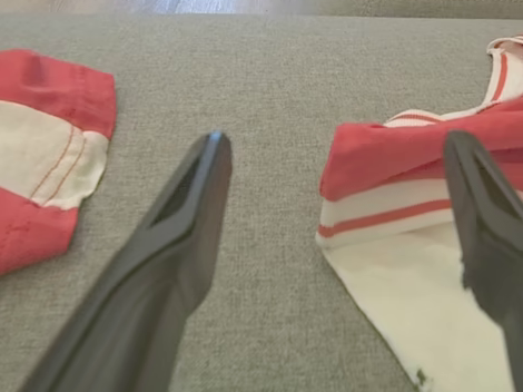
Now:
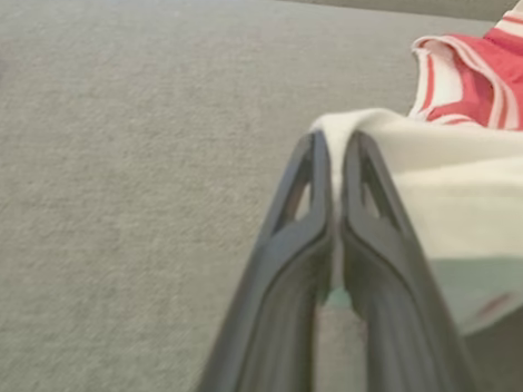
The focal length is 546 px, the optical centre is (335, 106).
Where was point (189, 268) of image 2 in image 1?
[319, 260]
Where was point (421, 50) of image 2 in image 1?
[495, 51]
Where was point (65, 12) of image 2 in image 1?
[164, 42]
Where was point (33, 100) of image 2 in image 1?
[156, 121]
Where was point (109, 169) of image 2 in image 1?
[233, 178]
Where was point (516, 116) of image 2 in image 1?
out of view
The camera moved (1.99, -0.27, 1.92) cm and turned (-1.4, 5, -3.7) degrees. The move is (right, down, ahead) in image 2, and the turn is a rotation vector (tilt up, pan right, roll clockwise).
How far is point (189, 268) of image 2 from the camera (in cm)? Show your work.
Same point in image 1: (319, 260)
Lens distortion: small
With the camera's turn undone = (319, 260) rotated by (1.4, -5, 3.7) degrees = (262, 244)
Parallax in x = 262 - 189 = 73 px
Pixels from centre = 262 - 335 = -73 px
Depth = (focal length * move right - pixels from centre * move ahead) / parallax = (546 * 1.99 - (-73) * 1.92) / 73 = (1086.54 - (-140.16)) / 73 = 1226.7 / 73 = 16.8 cm
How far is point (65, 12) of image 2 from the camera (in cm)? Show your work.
Same point in image 1: (164, 42)
Lens distortion: small
With the camera's turn undone = (164, 42) rotated by (1.4, -5, 3.7) degrees = (115, 13)
Parallax in x = 115 - 65 = 50 px
Pixels from centre = 115 - 335 = -220 px
Depth = (focal length * move right - pixels from centre * move ahead) / parallax = (546 * 1.99 - (-220) * 1.92) / 50 = (1086.54 - (-422.4)) / 50 = 1508.94 / 50 = 30.2 cm
